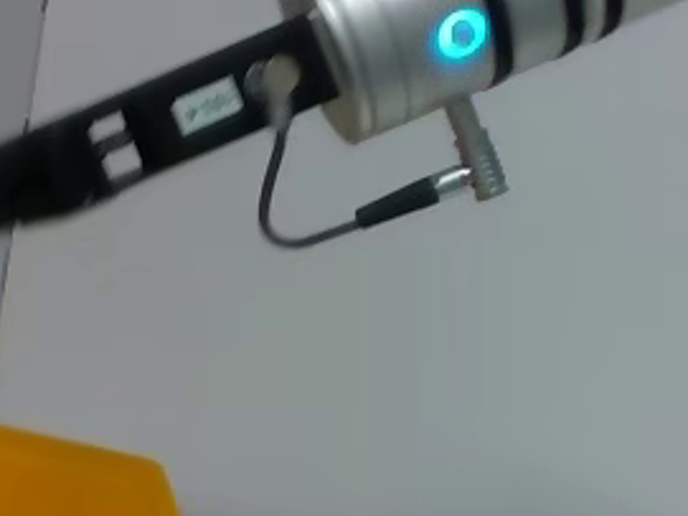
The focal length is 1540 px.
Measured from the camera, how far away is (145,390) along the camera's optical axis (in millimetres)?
848

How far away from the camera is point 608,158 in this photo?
2.647 ft

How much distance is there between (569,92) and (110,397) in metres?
0.296

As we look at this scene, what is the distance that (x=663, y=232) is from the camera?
806mm

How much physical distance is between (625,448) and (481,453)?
2.94 inches

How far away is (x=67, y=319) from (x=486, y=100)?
0.256m

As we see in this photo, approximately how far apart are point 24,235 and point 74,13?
12.3cm

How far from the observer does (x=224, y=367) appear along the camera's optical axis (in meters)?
0.841

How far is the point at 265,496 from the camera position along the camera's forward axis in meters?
0.844

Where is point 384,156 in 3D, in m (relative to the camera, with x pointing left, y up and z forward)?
(-0.021, 0.053, 0.820)

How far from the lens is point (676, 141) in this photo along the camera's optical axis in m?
0.802

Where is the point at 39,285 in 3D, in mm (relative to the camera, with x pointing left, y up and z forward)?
(169, -15, 852)

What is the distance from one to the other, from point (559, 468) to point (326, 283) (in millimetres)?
158

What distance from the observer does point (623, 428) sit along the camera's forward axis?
817 millimetres

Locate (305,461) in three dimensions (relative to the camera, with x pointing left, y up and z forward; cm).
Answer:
(2.0, -11.1, 84.0)

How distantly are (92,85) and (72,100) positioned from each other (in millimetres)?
14

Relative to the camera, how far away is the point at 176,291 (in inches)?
33.14

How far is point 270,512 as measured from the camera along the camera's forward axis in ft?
2.770
